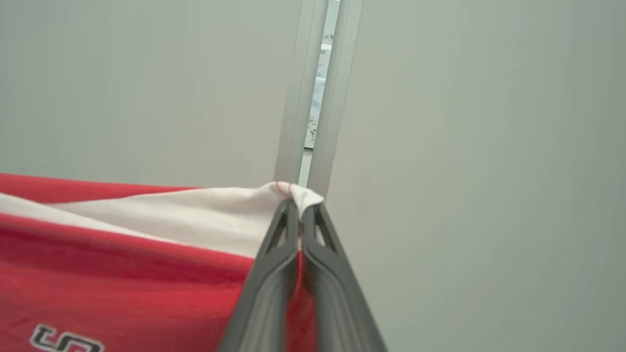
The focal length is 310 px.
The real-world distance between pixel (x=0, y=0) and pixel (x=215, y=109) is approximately 355 millimetres.
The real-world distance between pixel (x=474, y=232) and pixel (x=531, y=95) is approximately 191 millimetres.
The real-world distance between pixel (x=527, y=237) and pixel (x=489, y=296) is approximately 98 millimetres.
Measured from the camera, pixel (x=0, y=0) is 393 millimetres away.
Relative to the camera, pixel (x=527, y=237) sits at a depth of 435 millimetres.
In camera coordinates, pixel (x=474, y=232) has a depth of 438 millimetres.
